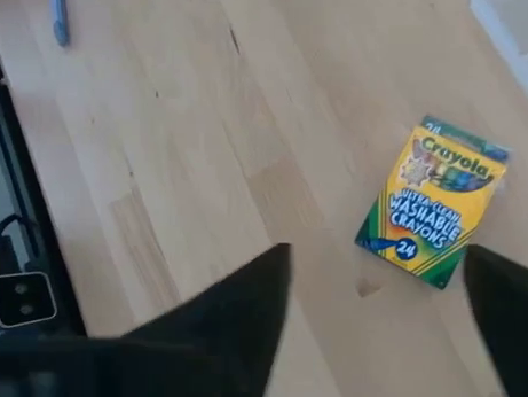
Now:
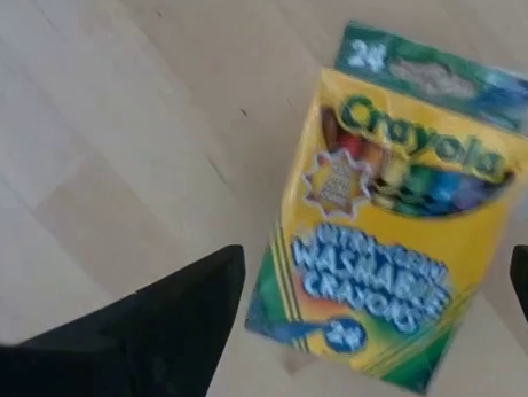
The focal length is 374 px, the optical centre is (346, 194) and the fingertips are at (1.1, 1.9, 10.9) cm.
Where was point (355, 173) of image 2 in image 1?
[424, 168]
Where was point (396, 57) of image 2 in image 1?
[446, 132]
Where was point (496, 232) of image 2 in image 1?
[485, 202]
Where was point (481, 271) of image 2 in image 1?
[477, 220]
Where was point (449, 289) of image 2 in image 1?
[461, 227]
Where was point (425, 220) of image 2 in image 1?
[452, 192]
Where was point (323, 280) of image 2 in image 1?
[401, 217]
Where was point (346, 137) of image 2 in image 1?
[422, 152]
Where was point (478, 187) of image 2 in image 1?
[476, 180]
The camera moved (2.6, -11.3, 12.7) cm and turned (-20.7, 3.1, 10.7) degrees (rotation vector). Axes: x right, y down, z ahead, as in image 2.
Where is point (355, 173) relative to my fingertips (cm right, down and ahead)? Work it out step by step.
Match in image 1: (424, 168)
Lens distortion: small
With the camera's turn undone = (424, 168) rotated by (20.7, -3.1, -10.7) degrees = (390, 10)
Disparity in y = 10 - 173 = -163 px
Pixels from centre = 10 - 194 = -184 px
Depth = (focal length × move down - pixels from centre × move ahead) / disparity = (374 × (-11.3) - (-184) × 12.7) / (-163) = (-4226.2 - (-2336.8)) / (-163) = -1889.4 / (-163) = 11.6 cm
Right of the camera = (x - centre x) × depth / focal length = (355 - 346) × 11.6 / 374 = 0.3 cm
Down from the camera = (y - centre y) × depth / focal length = (173 - 194) × 11.6 / 374 = -0.7 cm
From the fingertips = (right, down, depth) - fingertips = (0.3, -0.7, 11.6) - (1.1, 1.9, 10.9) = (-0.8, -2.6, 0.7) cm
Would closing now pinch that exact spot? no
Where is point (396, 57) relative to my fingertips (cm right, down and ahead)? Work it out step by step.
Match in image 1: (446, 132)
Lens distortion: small
With the camera's turn undone = (446, 132) rotated by (20.7, -3.1, -10.7) degrees = (409, -40)
Disparity in y = -40 - 57 = -97 px
Pixels from centre = -40 - 194 = -234 px
Depth = (focal length × move down - pixels from centre × move ahead) / disparity = (374 × (-11.3) - (-234) × 12.7) / (-97) = (-4226.2 - (-2971.8)) / (-97) = -1254.4 / (-97) = 12.9 cm
Right of the camera = (x - centre x) × depth / focal length = (396 - 346) × 12.9 / 374 = 1.7 cm
Down from the camera = (y - centre y) × depth / focal length = (57 - 194) × 12.9 / 374 = -4.7 cm
From the fingertips = (right, down, depth) - fingertips = (1.7, -4.7, 12.9) - (1.1, 1.9, 10.9) = (0.6, -6.6, 2.0) cm
Would closing now pinch that exact spot? no
